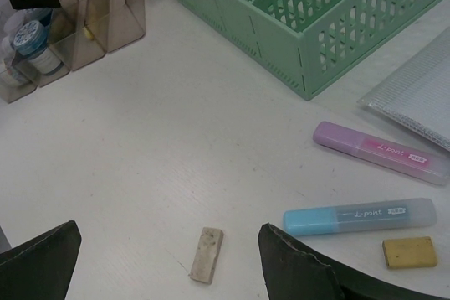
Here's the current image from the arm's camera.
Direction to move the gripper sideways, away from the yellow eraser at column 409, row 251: left.
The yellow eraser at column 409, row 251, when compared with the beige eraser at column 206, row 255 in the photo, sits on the right.
